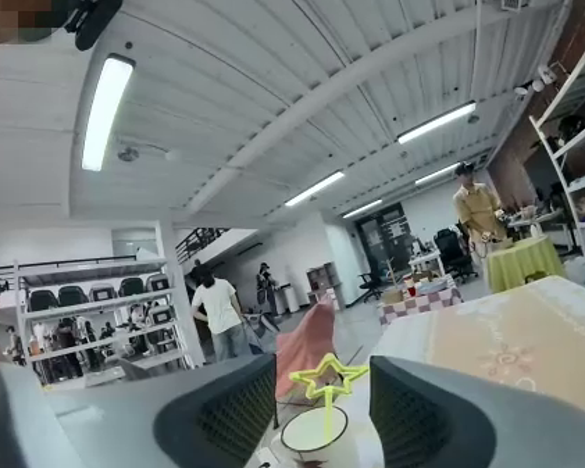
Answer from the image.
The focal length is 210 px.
### What is the depth value of point (x=236, y=242), in m? Round it. Reply in plain English.
Around 4.8 meters.

### How far into the scene is point (x=264, y=278), counting from the camera, in m? Round it. Reply in plain English.
4.6 meters from the camera.

### Depth of point (x=186, y=142) from the viewer, in m? Round it. Reply in plain English.
I'd say 2.3 meters.

### Checking: how far is point (x=292, y=89) from my camera right now, in m? Round it. Reply in plain English.
It's 2.0 meters away.

### More than 3 meters between the camera and point (x=367, y=192)? Yes or no?
Yes

### Less than 1 meter from the camera: is that where point (x=468, y=263) is? Yes or no?
No

